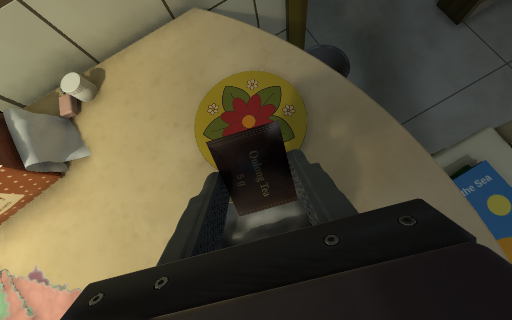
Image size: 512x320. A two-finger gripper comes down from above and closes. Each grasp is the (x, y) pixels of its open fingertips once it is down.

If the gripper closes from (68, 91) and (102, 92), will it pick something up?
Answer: Yes

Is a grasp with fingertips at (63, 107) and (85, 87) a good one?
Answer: No

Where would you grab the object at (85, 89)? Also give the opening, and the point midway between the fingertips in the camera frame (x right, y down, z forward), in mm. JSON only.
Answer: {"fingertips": [[72, 100], [97, 82]], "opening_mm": 47, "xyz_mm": [-270, -108, 373]}

